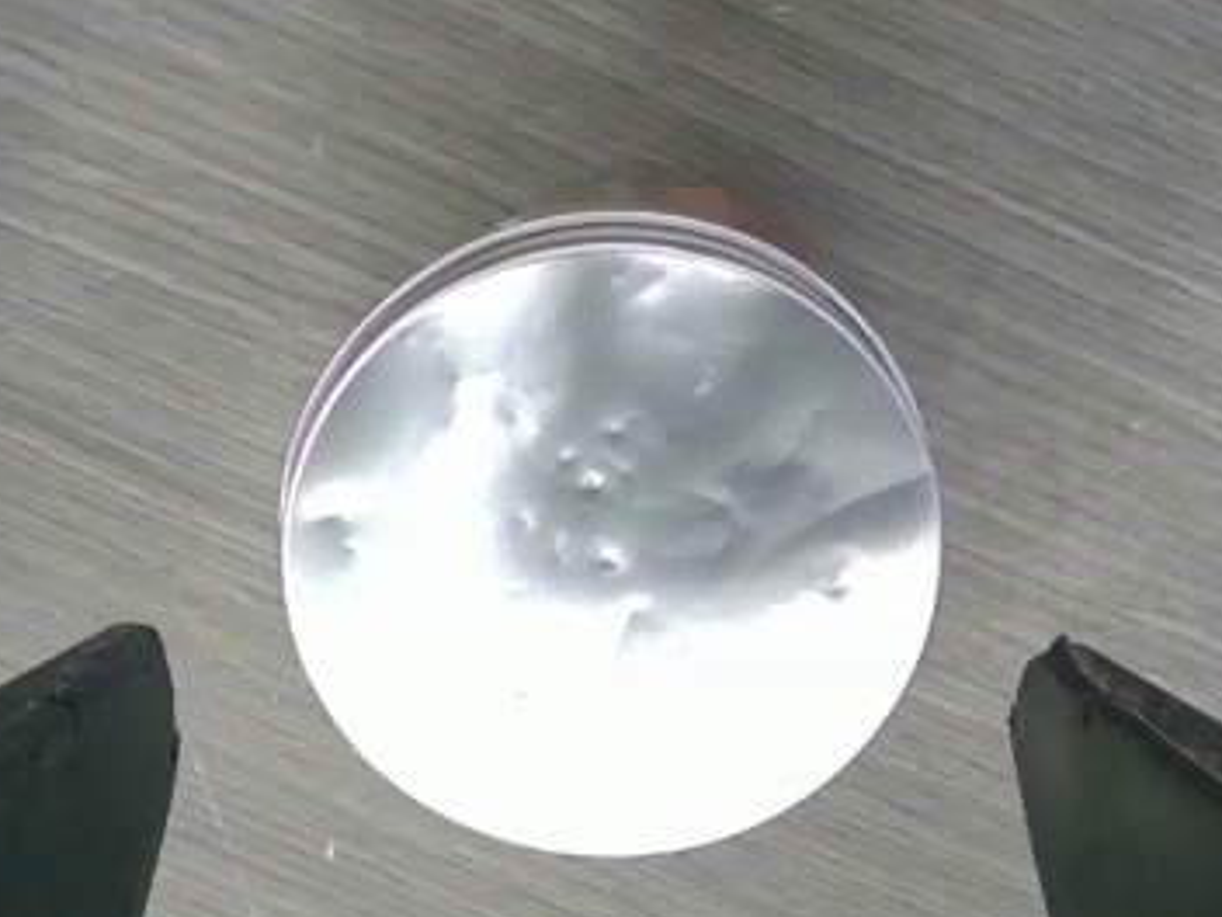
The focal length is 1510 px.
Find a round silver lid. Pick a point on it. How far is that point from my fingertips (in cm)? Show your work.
Where the fingertips would meet: pixel (589, 667), depth ≈ 14.9 cm
Round silver lid: pixel (612, 533), depth ≈ 18.8 cm
Forward = object depth - fingertip depth = 18.8 - 14.9 = 3.9 cm
Right of the fingertips ≈ 0.2 cm
Down from the fingertips ≈ -1.2 cm
Distance = sqrt(forward^2 + right^2 + down^2) = sqrt(3.9^2 + 0.2^2 + (-1.2)^2) = 4.1 cm
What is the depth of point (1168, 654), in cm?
25.7
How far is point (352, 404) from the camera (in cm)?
18.5
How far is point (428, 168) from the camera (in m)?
0.245
